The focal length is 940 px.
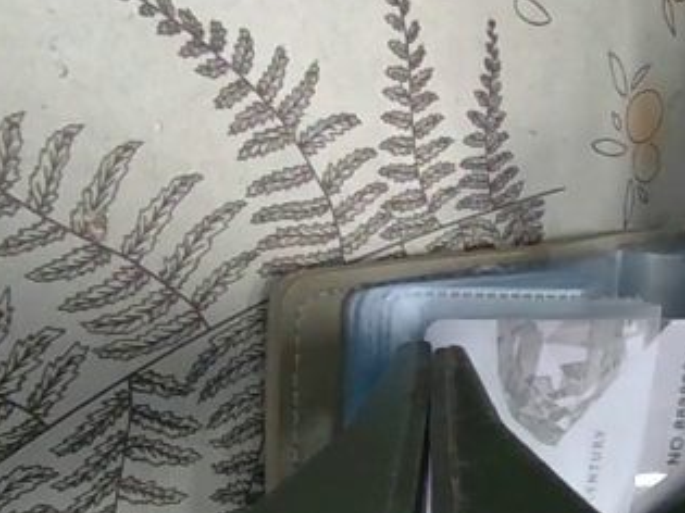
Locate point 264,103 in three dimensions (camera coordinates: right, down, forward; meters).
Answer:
(-0.011, -0.022, 0.133)

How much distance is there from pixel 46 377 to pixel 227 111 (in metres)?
0.04

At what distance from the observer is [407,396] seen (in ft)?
0.38

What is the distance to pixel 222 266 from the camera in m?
0.13

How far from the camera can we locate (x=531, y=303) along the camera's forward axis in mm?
156

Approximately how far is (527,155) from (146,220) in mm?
74

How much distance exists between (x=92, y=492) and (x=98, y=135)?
0.155ft

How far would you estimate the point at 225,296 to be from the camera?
0.14m

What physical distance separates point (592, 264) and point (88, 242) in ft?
0.32

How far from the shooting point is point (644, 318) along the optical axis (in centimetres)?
15.5

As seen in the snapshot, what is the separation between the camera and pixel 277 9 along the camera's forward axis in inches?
5.18

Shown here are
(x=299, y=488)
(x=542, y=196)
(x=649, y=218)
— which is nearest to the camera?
(x=299, y=488)

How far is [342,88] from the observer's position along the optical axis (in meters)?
0.14

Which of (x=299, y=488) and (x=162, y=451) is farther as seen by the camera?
(x=162, y=451)

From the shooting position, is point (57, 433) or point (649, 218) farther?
point (649, 218)

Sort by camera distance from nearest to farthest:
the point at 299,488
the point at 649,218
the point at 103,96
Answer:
the point at 299,488, the point at 103,96, the point at 649,218

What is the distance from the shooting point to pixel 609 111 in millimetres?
180

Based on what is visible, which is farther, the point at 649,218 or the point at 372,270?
the point at 649,218

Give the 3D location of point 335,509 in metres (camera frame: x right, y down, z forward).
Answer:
(0.000, 0.022, 0.082)

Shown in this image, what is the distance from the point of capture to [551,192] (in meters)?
0.17

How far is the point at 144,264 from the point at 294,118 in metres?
0.03

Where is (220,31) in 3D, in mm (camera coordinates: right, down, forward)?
(-16, -30, 127)
